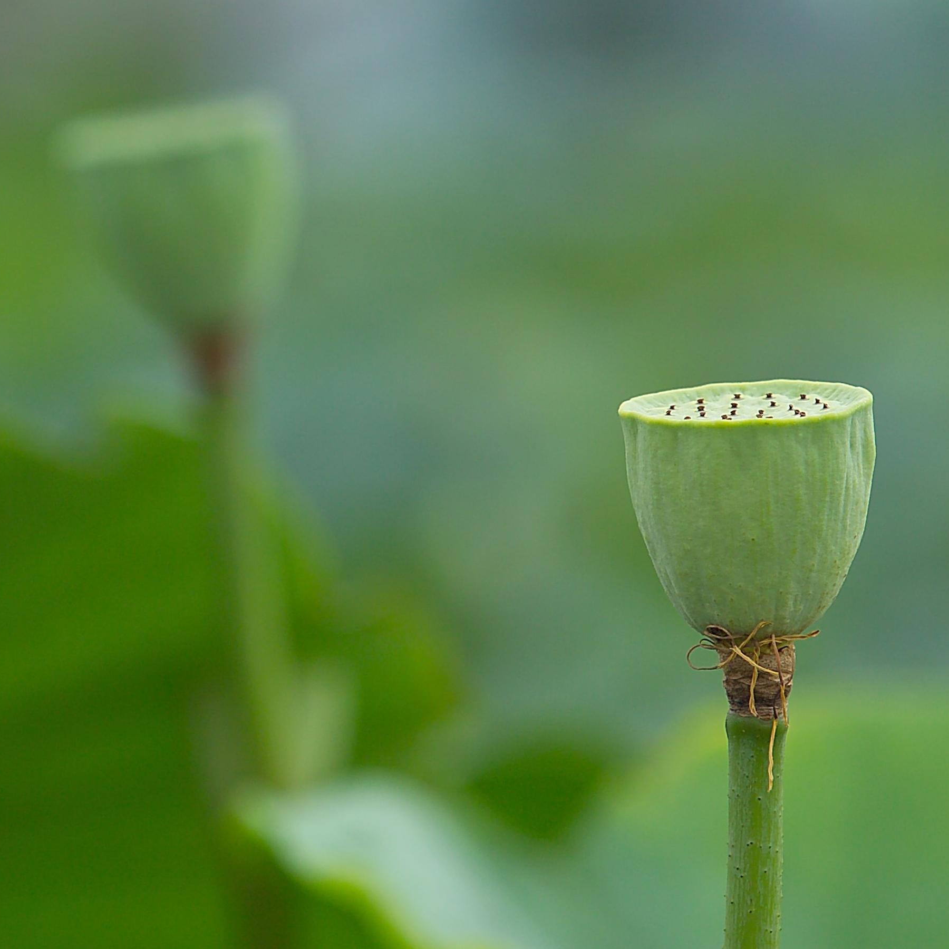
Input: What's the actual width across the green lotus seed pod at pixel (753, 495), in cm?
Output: 6.2 cm.
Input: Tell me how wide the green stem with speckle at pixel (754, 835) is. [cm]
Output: 1.2 cm.
